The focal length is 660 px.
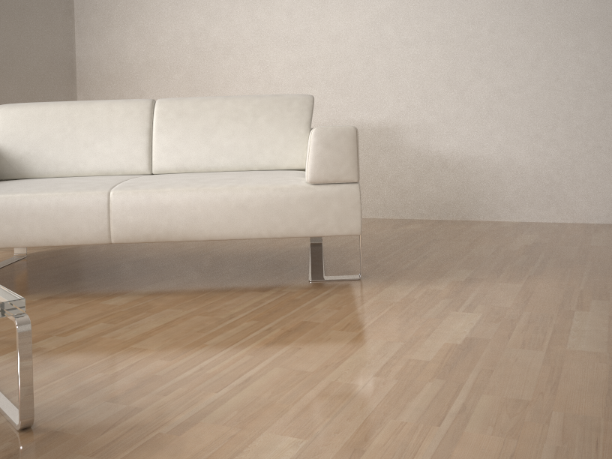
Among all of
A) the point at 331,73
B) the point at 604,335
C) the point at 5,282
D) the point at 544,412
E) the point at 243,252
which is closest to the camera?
the point at 544,412

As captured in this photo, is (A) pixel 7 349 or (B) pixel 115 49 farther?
(B) pixel 115 49

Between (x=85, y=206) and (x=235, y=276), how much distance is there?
0.65 m

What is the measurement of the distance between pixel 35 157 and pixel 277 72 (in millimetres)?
1885

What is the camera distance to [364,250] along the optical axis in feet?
10.1

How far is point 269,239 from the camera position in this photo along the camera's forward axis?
352 cm

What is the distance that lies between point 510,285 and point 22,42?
390 centimetres

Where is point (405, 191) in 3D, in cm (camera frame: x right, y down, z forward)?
(62, -24, 408)

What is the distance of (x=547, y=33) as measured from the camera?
3.57 metres

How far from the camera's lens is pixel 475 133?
384 cm

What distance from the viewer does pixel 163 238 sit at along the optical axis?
2358 mm

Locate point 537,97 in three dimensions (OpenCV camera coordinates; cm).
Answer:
(132, -75, 365)

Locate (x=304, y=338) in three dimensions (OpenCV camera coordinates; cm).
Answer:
(0, 29, 185)

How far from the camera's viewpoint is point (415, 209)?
160 inches

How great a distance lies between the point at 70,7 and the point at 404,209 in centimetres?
307

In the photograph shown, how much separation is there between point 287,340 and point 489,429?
69cm

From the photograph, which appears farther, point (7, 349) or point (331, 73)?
point (331, 73)

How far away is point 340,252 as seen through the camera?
3082mm

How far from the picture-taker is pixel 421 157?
4.00 metres

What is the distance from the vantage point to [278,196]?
233 centimetres

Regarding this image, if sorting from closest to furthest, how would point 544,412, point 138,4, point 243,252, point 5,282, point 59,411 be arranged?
point 544,412
point 59,411
point 5,282
point 243,252
point 138,4

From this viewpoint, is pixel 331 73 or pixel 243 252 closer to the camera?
pixel 243 252

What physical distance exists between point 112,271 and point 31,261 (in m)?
0.57
